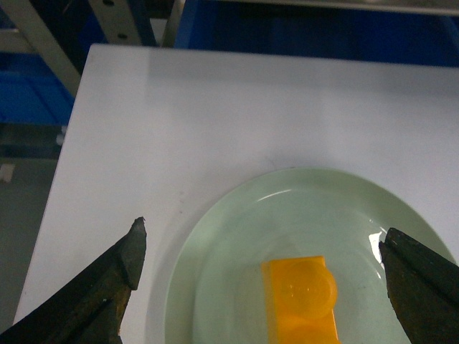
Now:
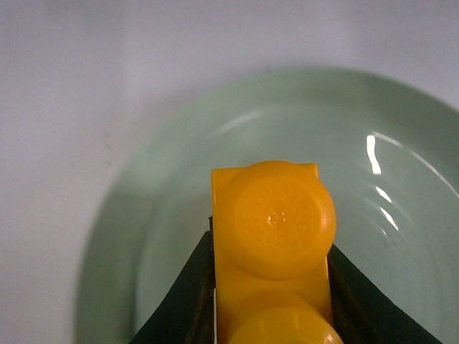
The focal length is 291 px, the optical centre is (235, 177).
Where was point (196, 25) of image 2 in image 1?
[242, 122]
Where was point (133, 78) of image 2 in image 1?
[196, 156]
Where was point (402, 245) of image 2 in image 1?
[371, 292]
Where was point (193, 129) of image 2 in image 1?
[238, 199]
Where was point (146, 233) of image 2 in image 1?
[202, 267]
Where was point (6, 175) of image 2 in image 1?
[105, 217]
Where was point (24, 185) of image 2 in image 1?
[117, 225]
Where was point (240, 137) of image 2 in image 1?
[268, 207]
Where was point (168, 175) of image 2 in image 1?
[219, 229]
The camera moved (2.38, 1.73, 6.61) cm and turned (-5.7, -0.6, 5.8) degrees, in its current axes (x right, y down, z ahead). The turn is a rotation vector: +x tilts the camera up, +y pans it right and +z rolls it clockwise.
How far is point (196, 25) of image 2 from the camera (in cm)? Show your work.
In image 1: (242, 122)
Lens distortion: small
Without the rotation = (242, 122) rotated by (5.7, 0.6, -5.8) degrees = (238, 91)
Parallax in y = 91 - 25 = 66 px
Pixels from centre = 91 - 177 = -86 px
Depth = (focal length × move down - pixels from centre × move ahead) / parallax = (291 × 1.73 - (-86) × 6.61) / 66 = (503.43 - (-568.46)) / 66 = 1071.89 / 66 = 16.2 cm
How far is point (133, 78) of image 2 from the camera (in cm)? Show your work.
In image 1: (196, 156)
Lens distortion: small
Without the rotation = (196, 156) rotated by (5.7, 0.6, -5.8) degrees = (195, 131)
Parallax in x = 195 - 133 = 62 px
Pixels from centre = 195 - 235 = -40 px
Depth = (focal length × move right - pixels from centre × move ahead) / parallax = (291 × 2.38 - (-40) × 6.61) / 62 = (692.58 - (-264.4)) / 62 = 956.98 / 62 = 15.4 cm
